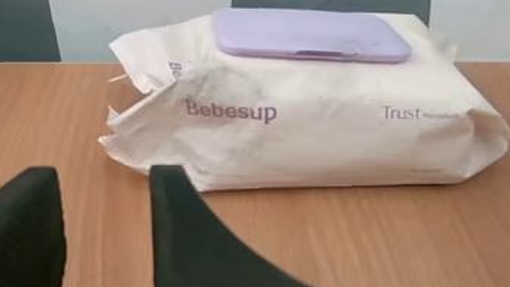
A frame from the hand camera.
Measure the width of the wipes pack from the image. [m] A rough figure will do.

approximately 0.11 metres

Compute the real length of the wipes pack. [m] A rough figure will do.

approximately 0.18 metres

